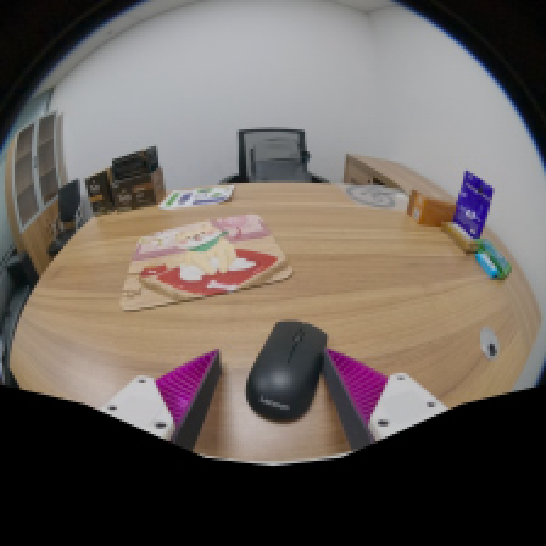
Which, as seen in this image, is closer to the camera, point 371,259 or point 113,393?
point 113,393

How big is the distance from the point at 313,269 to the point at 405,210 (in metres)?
0.412

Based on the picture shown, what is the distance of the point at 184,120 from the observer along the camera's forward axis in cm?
126.7

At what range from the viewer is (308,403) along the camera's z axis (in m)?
0.156

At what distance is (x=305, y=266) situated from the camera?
0.314m

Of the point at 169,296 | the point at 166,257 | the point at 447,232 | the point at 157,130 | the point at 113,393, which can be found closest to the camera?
the point at 113,393

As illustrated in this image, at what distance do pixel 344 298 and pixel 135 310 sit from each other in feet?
0.927

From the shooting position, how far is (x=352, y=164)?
1.172 m

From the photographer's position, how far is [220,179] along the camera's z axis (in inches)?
64.63

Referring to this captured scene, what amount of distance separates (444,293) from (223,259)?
0.372m

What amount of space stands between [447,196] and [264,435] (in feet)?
4.000

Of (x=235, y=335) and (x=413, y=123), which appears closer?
(x=235, y=335)

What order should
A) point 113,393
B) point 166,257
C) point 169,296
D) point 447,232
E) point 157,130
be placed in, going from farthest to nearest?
point 157,130 > point 447,232 > point 166,257 > point 169,296 > point 113,393

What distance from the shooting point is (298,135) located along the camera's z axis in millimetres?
1143

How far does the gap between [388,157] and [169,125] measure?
1835 mm

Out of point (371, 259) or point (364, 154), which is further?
point (364, 154)

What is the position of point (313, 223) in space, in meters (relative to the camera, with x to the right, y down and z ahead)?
(0.080, -0.099, 0.417)

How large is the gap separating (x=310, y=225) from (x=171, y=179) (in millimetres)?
1679

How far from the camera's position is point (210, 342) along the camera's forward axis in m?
0.217

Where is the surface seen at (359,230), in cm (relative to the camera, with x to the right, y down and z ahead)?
(17.4, -8.4, 40.2)

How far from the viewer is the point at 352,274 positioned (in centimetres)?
30.2

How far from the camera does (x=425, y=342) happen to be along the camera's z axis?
0.206m

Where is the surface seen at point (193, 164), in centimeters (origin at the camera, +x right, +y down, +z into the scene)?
(-66.5, -89.8, 153.2)
